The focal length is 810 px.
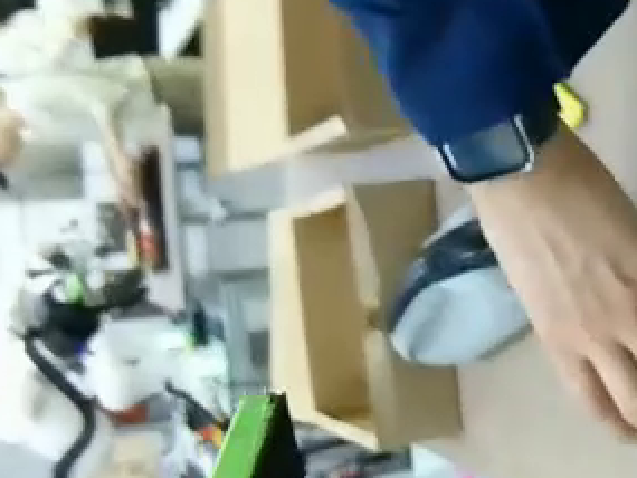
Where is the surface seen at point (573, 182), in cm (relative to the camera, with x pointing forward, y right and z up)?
(35.2, 11.4, 2.5)

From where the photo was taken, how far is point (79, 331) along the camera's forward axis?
104.5 cm

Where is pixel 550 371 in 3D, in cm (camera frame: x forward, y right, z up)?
(58.5, 17.1, -10.1)

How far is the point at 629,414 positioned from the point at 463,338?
24.9 cm

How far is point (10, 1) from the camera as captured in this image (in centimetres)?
589.4

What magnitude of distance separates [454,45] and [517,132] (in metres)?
0.047

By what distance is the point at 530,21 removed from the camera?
318 mm

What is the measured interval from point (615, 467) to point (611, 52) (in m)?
0.282

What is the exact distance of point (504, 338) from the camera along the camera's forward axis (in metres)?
0.607

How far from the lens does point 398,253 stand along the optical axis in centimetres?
72.4

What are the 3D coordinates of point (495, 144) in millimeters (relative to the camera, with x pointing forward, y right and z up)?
(344, 76, 41)

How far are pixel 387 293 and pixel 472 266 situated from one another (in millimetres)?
196

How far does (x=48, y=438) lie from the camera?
1.065 meters

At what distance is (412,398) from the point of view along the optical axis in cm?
71.9

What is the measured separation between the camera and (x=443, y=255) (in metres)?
0.545

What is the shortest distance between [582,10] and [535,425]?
0.381 metres

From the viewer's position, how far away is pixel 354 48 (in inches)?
28.01

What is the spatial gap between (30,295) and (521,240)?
0.827 meters
